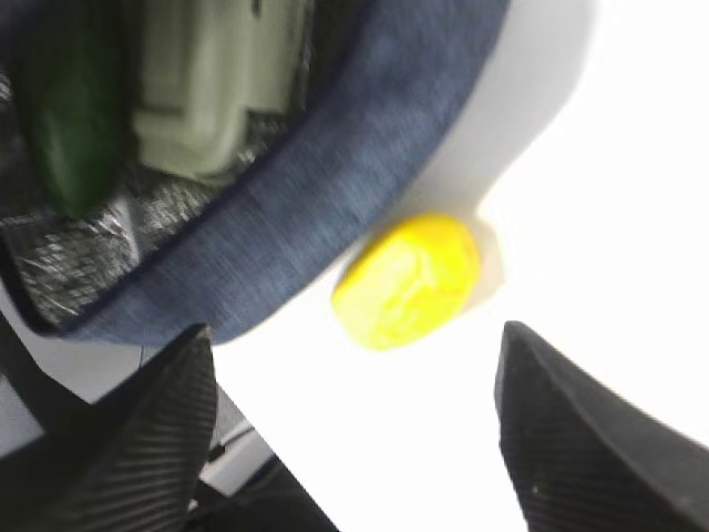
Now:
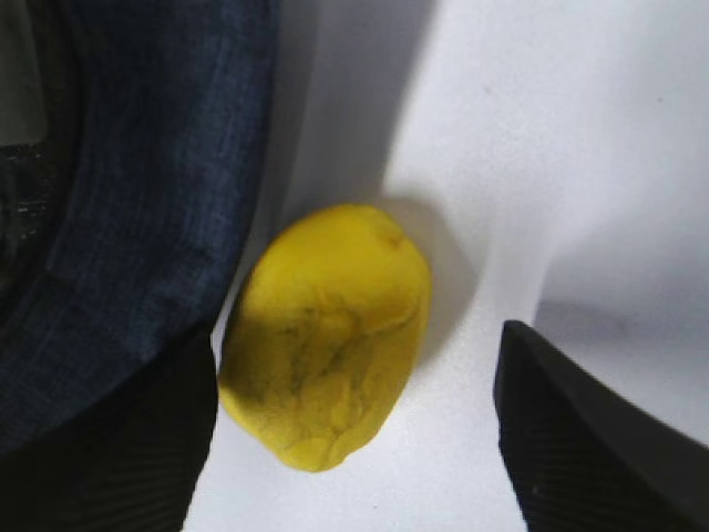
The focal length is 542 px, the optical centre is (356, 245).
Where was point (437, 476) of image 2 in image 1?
[416, 391]
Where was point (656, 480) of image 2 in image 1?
on the gripper
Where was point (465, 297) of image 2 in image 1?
[480, 294]
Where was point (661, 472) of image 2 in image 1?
on the gripper
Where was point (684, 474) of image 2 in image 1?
on the gripper
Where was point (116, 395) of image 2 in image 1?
on the gripper
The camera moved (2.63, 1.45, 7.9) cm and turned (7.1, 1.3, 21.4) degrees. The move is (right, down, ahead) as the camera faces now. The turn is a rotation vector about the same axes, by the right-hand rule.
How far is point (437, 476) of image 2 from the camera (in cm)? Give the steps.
Match in image 1: (416, 391)
Lens distortion: small
Corrected for the turn = (416, 391) rotated by (-7.1, -1.3, -21.4) degrees = (469, 432)
Shift in y = 432 - 476 = -44 px
Pixels from centre = 432 - 245 = 187 px
Depth = (focal length * move down - pixels from centre * move ahead) / shift = (542 * 1.45 - 187 * 7.9) / (-44) = (785.9 - 1477.3) / (-44) = -691.4 / (-44) = 15.7 cm
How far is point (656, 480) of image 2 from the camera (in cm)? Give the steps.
Match in image 1: it moves with the camera, so can't triangulate
Depth ≈ 6.4 cm
